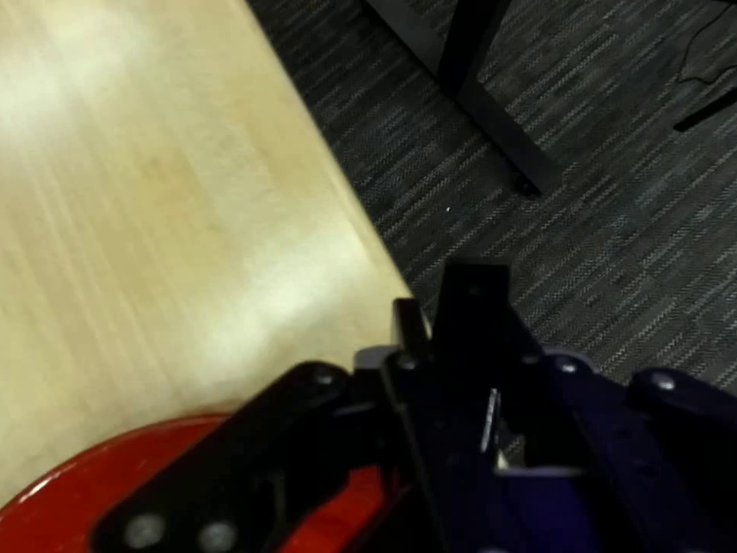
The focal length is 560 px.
Prompt: Where along the depth axis is the spot at (346,296), counting from the camera? Measure in cm. Reply in plain English.
Response: It's about 23 cm away.

Prompt: Where along the depth axis is the spot at (626,147), counting from the camera? Measure in cm. Reply in plain English.
Response: It's about 129 cm away.

Prompt: Where along the depth axis is the spot at (440,108), counting from the camera? Measure in cm. Reply in plain English.
Response: It's about 129 cm away.

Prompt: Where along the depth axis is the spot at (588,33), counting from the camera? Measure in cm. Reply in plain English.
Response: It's about 130 cm away.

Prompt: Where along the depth axis is the spot at (725,152), counting from the camera? Measure in cm. Reply in plain English.
Response: It's about 130 cm away.

